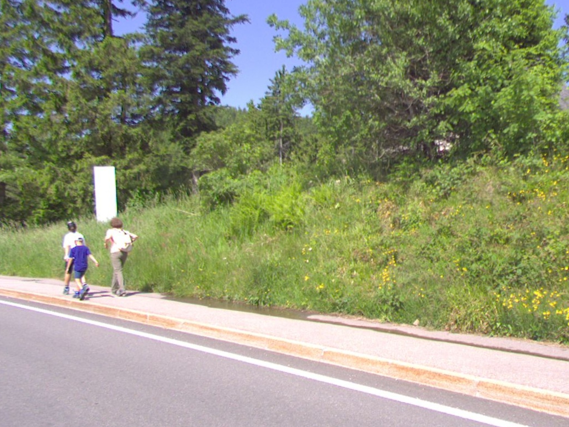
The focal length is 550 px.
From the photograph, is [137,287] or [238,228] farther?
[137,287]

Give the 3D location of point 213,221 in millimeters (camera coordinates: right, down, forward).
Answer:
(-1833, 214, 15174)

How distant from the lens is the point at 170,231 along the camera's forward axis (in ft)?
53.9

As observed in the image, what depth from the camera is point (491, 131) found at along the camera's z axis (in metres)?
10.6

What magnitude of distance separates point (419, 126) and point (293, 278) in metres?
4.42

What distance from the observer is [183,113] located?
35446 mm

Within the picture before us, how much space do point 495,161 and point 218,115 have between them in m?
23.9

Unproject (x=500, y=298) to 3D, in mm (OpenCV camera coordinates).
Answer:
(2999, 1162, 7280)

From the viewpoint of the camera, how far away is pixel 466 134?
11.7 meters

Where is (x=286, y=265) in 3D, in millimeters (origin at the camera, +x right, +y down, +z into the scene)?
(72, 1041, 11339)

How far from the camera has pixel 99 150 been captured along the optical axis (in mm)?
35738

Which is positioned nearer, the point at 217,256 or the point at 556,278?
the point at 556,278

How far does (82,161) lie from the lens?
3228 centimetres

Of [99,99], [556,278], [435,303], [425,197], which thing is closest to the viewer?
[556,278]

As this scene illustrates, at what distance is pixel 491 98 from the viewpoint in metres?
10.6

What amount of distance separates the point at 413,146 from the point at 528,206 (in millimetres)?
3737

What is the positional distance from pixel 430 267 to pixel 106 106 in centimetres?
2841

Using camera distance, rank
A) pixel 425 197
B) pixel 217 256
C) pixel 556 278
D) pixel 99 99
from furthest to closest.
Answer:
1. pixel 99 99
2. pixel 217 256
3. pixel 425 197
4. pixel 556 278

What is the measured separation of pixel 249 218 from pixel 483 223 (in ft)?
21.4

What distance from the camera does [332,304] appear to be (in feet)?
31.4

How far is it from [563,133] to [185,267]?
29.0 ft

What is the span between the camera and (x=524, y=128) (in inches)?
391

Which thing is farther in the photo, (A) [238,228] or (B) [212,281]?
(A) [238,228]
